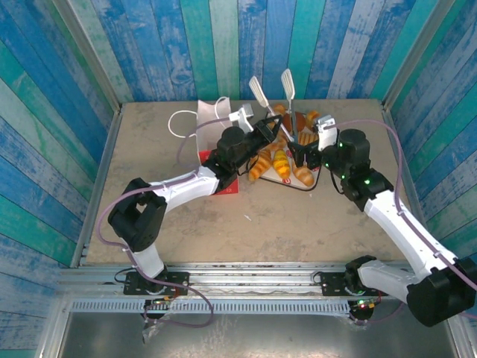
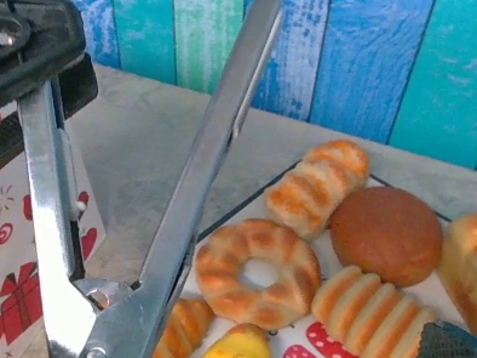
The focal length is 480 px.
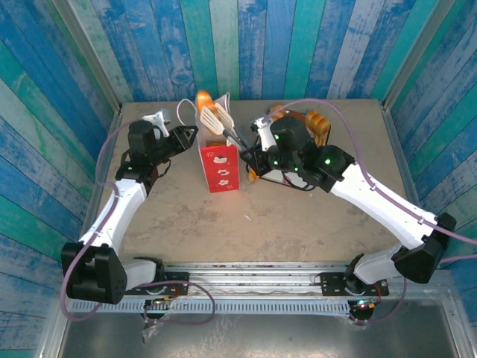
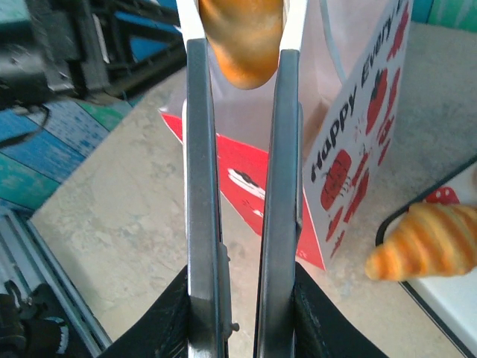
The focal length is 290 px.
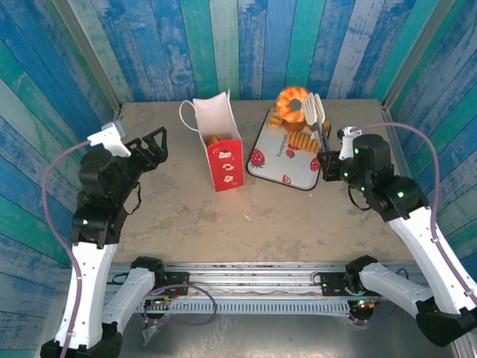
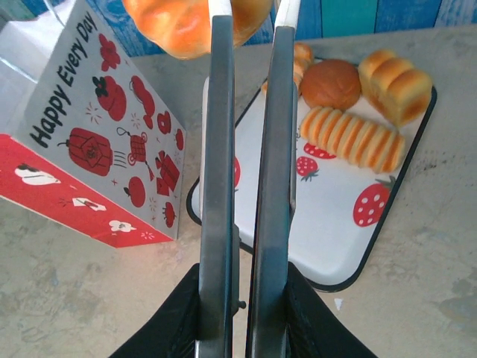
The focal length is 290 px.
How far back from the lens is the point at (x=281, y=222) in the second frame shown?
The depth is 438 mm.
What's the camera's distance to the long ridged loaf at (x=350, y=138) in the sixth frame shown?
Looks like 395 mm.
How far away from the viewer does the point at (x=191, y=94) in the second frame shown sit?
Estimated at 622 mm.
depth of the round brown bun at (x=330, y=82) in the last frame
About 439 mm.
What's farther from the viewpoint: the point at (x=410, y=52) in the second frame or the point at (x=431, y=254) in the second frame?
The point at (x=410, y=52) in the second frame sits farther back.
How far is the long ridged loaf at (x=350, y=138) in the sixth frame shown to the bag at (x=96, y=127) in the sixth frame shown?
316 mm or so.
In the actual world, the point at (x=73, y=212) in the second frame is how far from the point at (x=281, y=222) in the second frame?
About 335 mm, straight-line.
